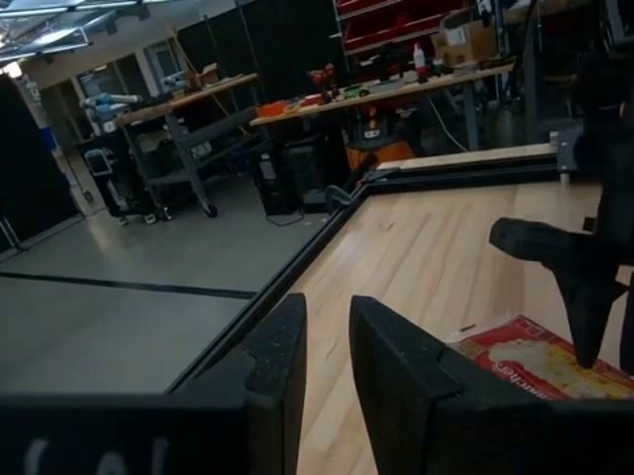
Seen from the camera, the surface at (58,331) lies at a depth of 262.1 cm.
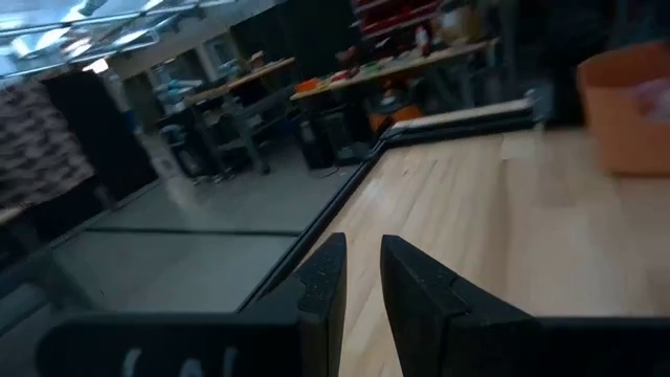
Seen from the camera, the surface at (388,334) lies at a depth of 33.3 cm.
